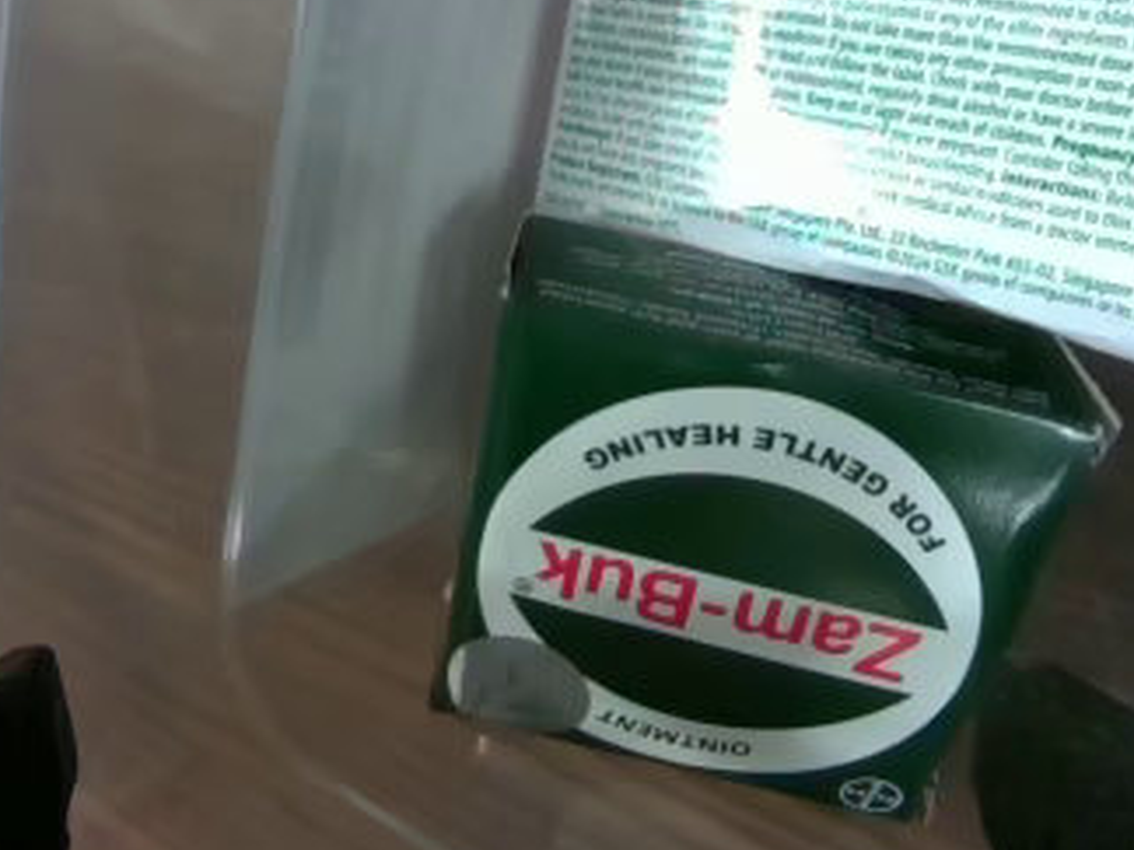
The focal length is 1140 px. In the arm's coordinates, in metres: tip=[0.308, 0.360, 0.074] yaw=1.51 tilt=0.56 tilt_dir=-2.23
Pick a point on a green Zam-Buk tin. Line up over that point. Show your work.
Green Zam-Buk tin: pixel (792, 449)
Spot straight below the gripper: (818, 460)
Offset right in the image ≈ 0.011 m, ignoring height (the point only appears left of the landing spot because of the viewpoint)
Offset up in the image ≈ 0.016 m
Image right, in the arm's axes = (cos(yaw), sin(yaw)) = (cos(1.51), sin(1.51)) = (0.061, 0.998)
Image up, in the arm's axes = (-sin(yaw), cos(yaw)) = (-0.998, 0.061)
Move = offset right × image right + offset up × image up = 0.011 × (0.061, 0.998) + 0.016 × (-0.998, 0.061) = (-0.015, 0.012) m
Goal = tip + move = (0.308, 0.360) + (-0.015, 0.012) = (0.293, 0.372) m
Length of the move = √((-0.015)² + 0.012²) = 0.019 m
Lined up to begin with (within 0.02 m)? 0.019 < 0.02, so yes
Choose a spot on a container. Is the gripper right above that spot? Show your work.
Container: pixel (257, 71)
Spot straight below the gripper: (818, 460)
Offset right in the image ≈ -0.107 m
Offset up in the image ≈ 0.060 m
Image right, in the arm's axes = (cos(yaw), sin(yaw)) = (cos(1.51), sin(1.51)) = (0.061, 0.998)
Image up, in the arm's axes = (-sin(yaw), cos(yaw)) = (-0.998, 0.061)
Move = offset right × image right + offset up × image up = -0.107 × (0.061, 0.998) + 0.060 × (-0.998, 0.061) = (-0.066, -0.103) m
Goal = tip + move = (0.308, 0.360) + (-0.066, -0.103) = (0.242, 0.257) m
Length of the move = √((-0.066)² + (-0.103)²) = 0.122 m
Lined up (within 0.02 m)? 0.122 ≥ 0.02, so no
